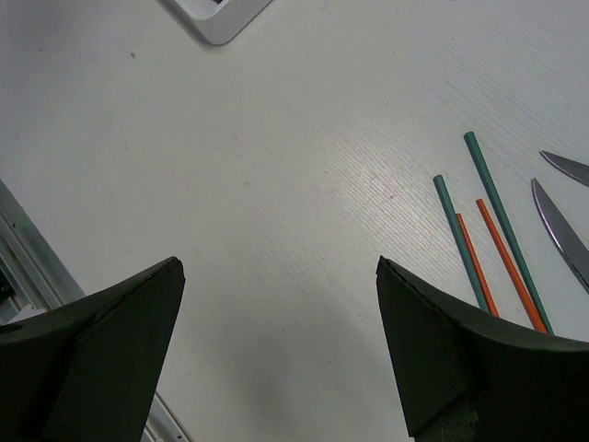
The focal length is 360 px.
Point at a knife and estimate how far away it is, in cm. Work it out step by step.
Position in the image: (571, 248)
Edge pixels: (553, 240), (571, 228)
Size in the image = sqrt((571 - 553)**2 + (240 - 228)**2) = 22 px
True size ~ 1.8 cm
Depth = focal length * true size / size in the image = 360 * 1.8 / 22 = 29.5 cm
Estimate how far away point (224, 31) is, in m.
0.357
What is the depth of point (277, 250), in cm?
34.3
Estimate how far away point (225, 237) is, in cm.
35.3
